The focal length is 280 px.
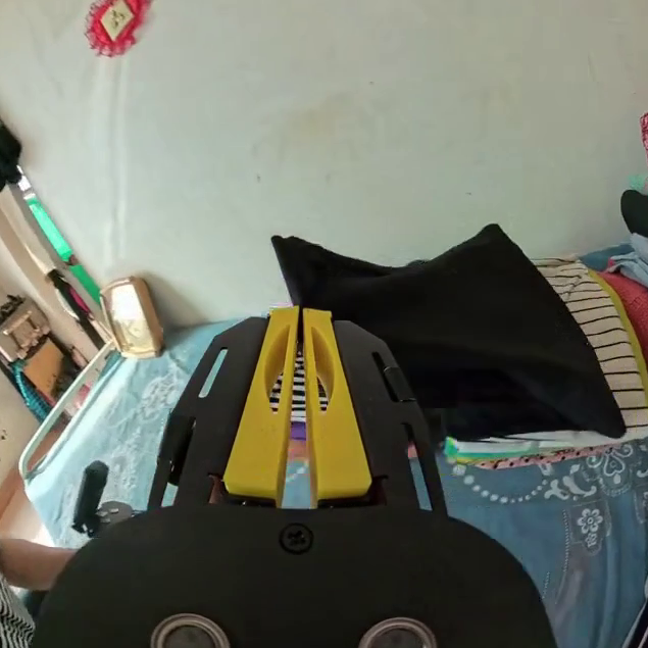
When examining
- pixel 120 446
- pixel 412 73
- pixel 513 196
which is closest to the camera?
pixel 412 73

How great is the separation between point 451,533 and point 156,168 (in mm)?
1019

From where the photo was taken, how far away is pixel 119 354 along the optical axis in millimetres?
1339

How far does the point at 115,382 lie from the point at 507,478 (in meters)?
1.610

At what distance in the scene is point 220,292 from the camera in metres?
1.032

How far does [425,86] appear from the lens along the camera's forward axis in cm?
43.7

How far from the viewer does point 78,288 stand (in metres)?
1.249

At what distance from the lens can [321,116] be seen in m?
0.537

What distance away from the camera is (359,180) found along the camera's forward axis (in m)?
0.624

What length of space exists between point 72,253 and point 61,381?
1683 mm

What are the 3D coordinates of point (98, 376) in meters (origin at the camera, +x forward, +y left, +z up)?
(1.295, 1.278, -0.308)

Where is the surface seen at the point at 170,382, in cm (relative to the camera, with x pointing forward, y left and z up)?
(102.6, 60.9, -23.7)

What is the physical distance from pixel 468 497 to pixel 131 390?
1.323 metres

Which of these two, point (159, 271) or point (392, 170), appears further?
point (159, 271)

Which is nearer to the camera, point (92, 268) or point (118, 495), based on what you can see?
point (118, 495)

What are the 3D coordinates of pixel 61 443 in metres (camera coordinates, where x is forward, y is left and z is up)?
(0.952, 1.270, -0.605)

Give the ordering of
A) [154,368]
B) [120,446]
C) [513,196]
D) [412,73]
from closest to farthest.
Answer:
[412,73] < [513,196] < [120,446] < [154,368]

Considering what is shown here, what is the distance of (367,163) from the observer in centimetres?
59.2

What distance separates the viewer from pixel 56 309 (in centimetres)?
170.1

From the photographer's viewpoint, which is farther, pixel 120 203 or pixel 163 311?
pixel 163 311

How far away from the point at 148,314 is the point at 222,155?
0.821 meters

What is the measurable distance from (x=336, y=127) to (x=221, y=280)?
2.157ft

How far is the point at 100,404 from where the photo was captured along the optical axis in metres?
1.110
